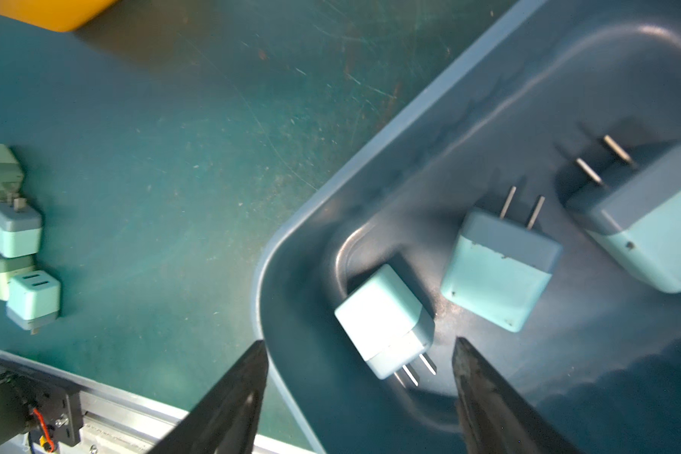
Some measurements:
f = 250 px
Please say if the blue-teal plug at (x=646, y=209) is on the left or right of the tool. Tell me briefly. Right, that's it.
What's the distance from the claw tips to the light teal plug at (x=389, y=325)? Tell me briefly. About 5.3 cm from the light teal plug at (x=389, y=325).
Suppose you drive the end effector forward by 1.6 cm. Would you still come up short of the blue-teal plug at (x=646, y=209)? Return a boolean. True
For alignment with the blue-teal plug at (x=646, y=209), how much vertical motion in the tool frame does the gripper need? Tell me briefly. Roughly 4.4 cm up.
